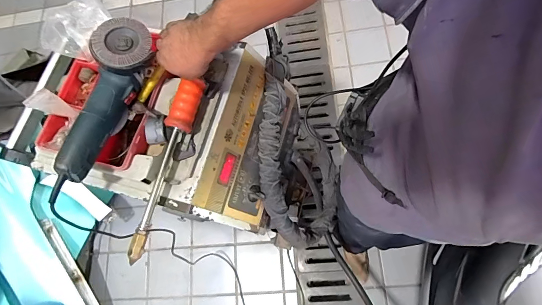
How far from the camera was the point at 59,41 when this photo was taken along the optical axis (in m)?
0.665

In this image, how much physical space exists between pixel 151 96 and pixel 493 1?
57.3 cm

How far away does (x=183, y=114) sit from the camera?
597 mm

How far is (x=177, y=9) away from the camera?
6.082 feet

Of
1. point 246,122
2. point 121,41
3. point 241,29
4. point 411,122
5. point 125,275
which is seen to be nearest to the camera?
point 411,122

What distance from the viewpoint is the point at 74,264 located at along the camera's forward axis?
137.2cm

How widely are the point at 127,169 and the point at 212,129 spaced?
17.5cm

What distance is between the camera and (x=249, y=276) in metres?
1.388

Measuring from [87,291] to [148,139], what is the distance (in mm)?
1119

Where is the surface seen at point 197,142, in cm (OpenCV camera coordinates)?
(-14.5, -1.9, 62.2)

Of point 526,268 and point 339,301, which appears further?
point 339,301

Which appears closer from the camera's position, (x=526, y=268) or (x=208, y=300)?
(x=526, y=268)

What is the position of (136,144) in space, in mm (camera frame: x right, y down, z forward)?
(-256, -15, 598)

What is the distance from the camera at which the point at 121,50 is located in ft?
1.802

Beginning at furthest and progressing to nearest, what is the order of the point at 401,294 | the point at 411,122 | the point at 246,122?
the point at 401,294
the point at 246,122
the point at 411,122

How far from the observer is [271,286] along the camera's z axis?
4.499 ft

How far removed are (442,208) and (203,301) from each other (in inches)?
48.23

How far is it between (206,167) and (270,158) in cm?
15.2

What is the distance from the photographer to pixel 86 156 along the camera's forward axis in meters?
0.543

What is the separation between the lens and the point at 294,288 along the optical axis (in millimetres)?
1356

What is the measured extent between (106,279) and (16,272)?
1.112ft

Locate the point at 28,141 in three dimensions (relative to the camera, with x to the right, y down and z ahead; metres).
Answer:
(-0.540, -0.024, 0.702)

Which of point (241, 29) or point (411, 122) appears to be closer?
point (411, 122)
